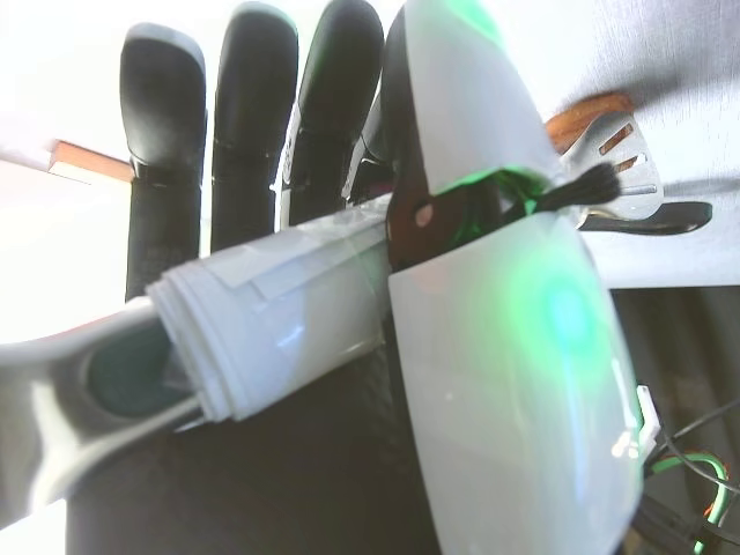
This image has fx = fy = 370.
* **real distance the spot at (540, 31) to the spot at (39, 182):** 36.5 centimeters
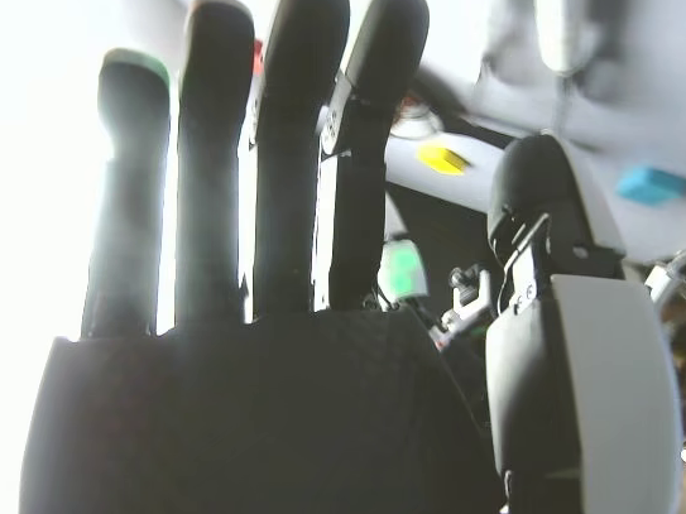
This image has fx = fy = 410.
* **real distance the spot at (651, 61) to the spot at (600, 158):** 15.0 centimeters
